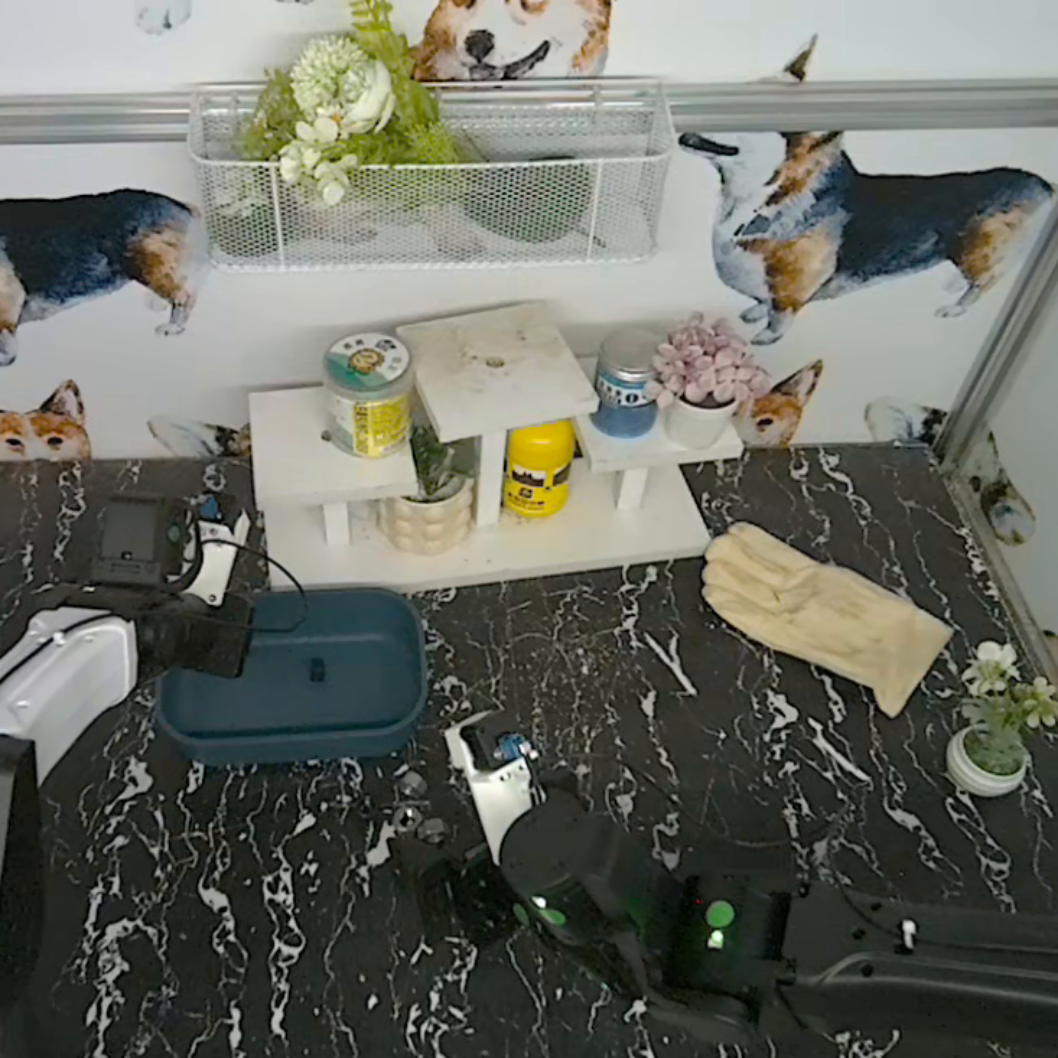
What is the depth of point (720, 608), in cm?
109.1
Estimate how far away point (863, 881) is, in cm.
91.8
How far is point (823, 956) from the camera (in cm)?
53.9
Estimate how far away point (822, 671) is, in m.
1.049
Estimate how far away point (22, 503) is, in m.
1.210
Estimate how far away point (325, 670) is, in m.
1.051
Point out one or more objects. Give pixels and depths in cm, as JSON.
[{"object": "teal plastic storage box", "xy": [342, 676], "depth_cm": 105.4}, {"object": "white tiered display shelf", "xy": [507, 461], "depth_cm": 109.8}, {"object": "pink flower pot", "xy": [700, 377], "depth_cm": 94.6}, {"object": "beige work glove", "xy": [855, 630], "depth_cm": 108.4}, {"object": "yellow can", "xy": [541, 456], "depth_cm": 109.5}, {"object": "woven pot green plant", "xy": [436, 518], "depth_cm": 108.1}]
